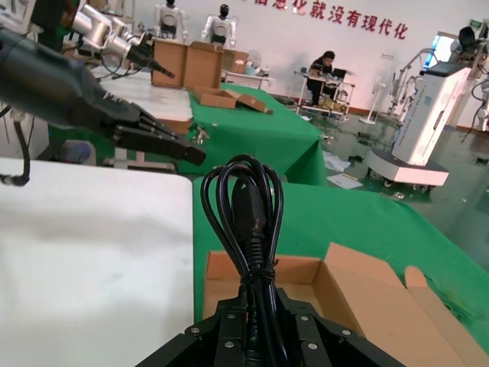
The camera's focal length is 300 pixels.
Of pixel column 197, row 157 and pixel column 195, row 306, pixel column 195, row 306 is lower.
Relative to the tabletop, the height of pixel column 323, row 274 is 4.0 centimetres.
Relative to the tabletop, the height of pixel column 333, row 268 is 5.1 centimetres.
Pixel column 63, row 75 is 26.8 centimetres above the tabletop.
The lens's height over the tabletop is 33.3 centimetres.
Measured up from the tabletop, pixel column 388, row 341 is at 4.6 centimetres.
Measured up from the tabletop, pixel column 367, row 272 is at 3.3 centimetres.
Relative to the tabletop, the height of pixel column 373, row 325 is 4.9 centimetres.
